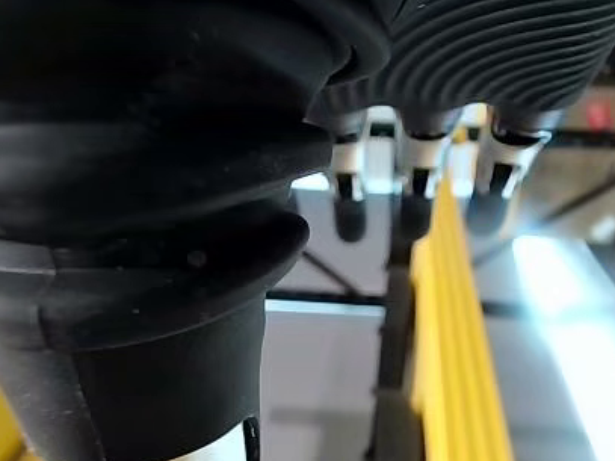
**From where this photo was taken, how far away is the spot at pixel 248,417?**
80 millimeters

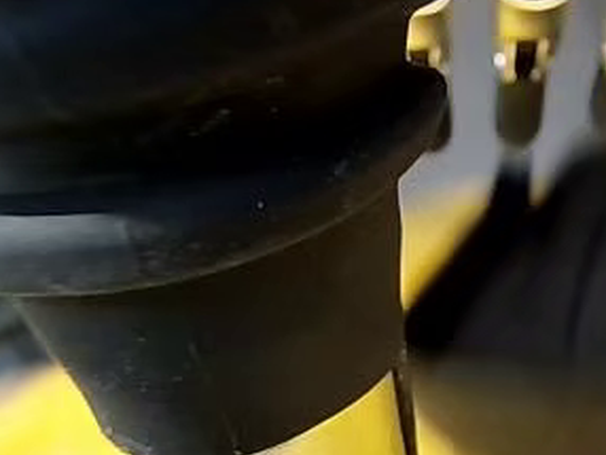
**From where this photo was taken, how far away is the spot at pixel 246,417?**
71 millimeters

